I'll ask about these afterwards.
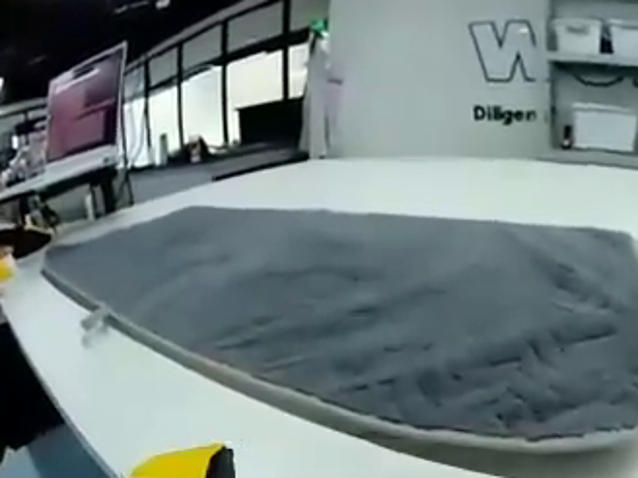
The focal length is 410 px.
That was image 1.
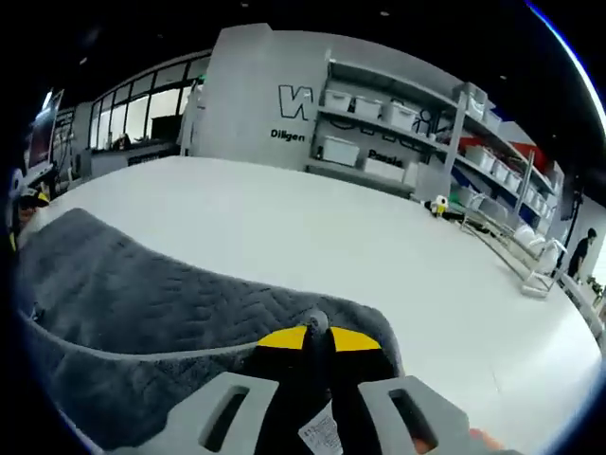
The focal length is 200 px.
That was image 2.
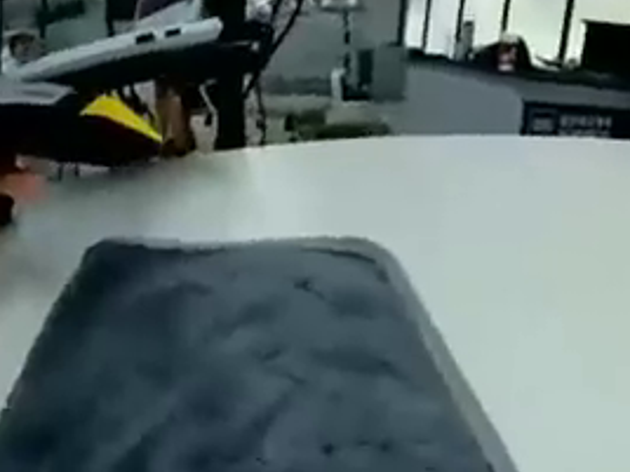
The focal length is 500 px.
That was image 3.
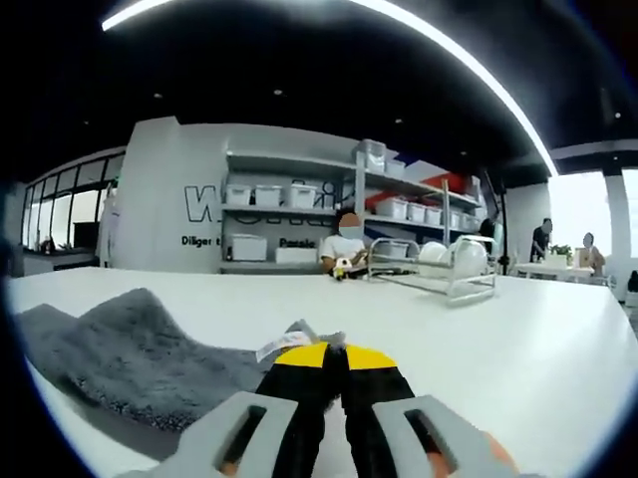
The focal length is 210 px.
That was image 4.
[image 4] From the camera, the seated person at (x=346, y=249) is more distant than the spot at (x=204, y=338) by one hundred fifty-eight centimetres.
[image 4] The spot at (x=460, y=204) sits three hundred forty-eight centimetres from the camera.
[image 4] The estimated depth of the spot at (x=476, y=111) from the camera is two hundred three centimetres.
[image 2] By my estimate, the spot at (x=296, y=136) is two hundred thirty-two centimetres from the camera.
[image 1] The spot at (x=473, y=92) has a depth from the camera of two hundred sixty-three centimetres.
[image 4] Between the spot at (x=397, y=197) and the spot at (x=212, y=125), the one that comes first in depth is the spot at (x=212, y=125).
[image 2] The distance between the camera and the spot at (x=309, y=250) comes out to thirty centimetres.
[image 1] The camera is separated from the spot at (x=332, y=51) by three hundred one centimetres.
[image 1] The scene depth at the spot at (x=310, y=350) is twenty-two centimetres.
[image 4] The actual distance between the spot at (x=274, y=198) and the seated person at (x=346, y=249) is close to ninety-four centimetres.
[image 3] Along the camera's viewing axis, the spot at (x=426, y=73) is two hundred sixty-one centimetres out.
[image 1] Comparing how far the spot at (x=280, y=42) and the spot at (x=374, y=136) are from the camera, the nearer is the spot at (x=374, y=136).
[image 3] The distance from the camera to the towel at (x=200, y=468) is thirteen centimetres.
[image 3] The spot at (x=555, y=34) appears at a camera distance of three hundred eighty-five centimetres.
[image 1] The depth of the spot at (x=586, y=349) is seventeen centimetres.
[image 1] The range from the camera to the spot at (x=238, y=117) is four hundred sixty centimetres.
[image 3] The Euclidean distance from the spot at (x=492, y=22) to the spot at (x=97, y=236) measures five hundred thirty-five centimetres.
